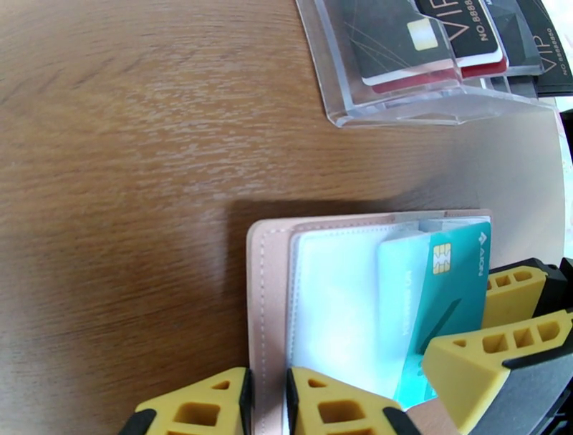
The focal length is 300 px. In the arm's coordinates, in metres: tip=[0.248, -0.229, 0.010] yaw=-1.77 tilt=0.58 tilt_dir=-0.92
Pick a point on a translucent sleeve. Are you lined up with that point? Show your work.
Translucent sleeve: at (337, 308)
Spot straight below the gripper: (279, 373)
Error right in the picture ≈ 0.018 m
Error up in the picture ≈ 0.021 m
Picture right, in the arm's axes = (cos(yaw), sin(yaw)) = (cos(-1.77), sin(-1.77)) = (-0.198, -0.980)
Picture up, in the arm's axes = (-sin(yaw), cos(yaw)) = (0.980, -0.198)
Move = error right × picture right + error up × picture up = 0.018 × (-0.198, -0.980) + 0.021 × (0.980, -0.198) = (0.017, -0.022) m
Goal = tip + move = (0.248, -0.229) + (0.017, -0.022) = (0.265, -0.251) m
Distance to move = √(0.017² + (-0.022)²) = 0.028 m
Lined up (within 0.02 m)? 0.028 ≥ 0.02, so no
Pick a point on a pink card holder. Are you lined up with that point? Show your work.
Pink card holder: at (268, 285)
Spot straight below the gripper: (279, 373)
Error right in the picture ≈ -0.005 m
Error up in the picture ≈ 0.031 m
Picture right, in the arm's axes = (cos(yaw), sin(yaw)) = (cos(-1.77), sin(-1.77)) = (-0.198, -0.980)
Picture up, in the arm's axes = (-sin(yaw), cos(yaw)) = (0.980, -0.198)
Move = error right × picture right + error up × picture up = -0.005 × (-0.198, -0.980) + 0.031 × (0.980, -0.198) = (0.031, -0.001) m
Goal = tip + move = (0.248, -0.229) + (0.031, -0.001) = (0.279, -0.230) m
Distance to move = √(0.031² + (-0.001)²) = 0.031 m
Lined up (within 0.02 m)? 0.031 ≥ 0.02, so no
